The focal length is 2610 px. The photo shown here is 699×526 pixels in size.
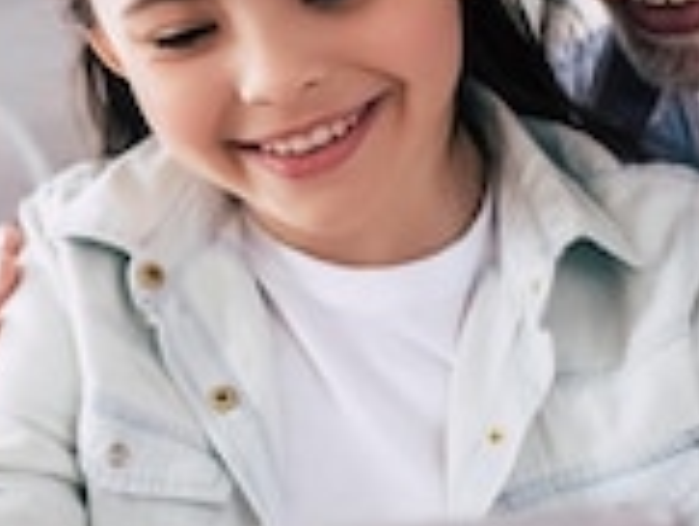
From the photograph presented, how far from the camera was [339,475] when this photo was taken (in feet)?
3.99

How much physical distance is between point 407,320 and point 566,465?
10 centimetres

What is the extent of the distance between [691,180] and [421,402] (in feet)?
0.52

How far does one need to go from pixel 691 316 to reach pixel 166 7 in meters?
0.27

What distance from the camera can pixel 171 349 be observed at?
121cm

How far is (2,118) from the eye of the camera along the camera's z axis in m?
2.13

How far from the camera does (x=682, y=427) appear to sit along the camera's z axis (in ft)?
3.80

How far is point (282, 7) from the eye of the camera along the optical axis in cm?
112

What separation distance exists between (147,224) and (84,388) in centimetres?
9

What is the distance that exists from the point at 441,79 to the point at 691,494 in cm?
21

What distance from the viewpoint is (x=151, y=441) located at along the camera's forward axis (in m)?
1.19

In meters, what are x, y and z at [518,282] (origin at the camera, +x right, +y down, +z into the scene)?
(0.07, 0.01, 1.19)

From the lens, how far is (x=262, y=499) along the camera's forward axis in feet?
3.93

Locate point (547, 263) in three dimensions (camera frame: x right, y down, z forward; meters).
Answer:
(0.09, 0.00, 1.18)

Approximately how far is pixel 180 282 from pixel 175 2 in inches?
6.1

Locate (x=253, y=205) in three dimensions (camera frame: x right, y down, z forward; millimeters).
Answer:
(-45, -27, 1226)

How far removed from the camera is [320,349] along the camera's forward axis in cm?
123

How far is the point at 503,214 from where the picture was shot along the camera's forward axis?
1.22m
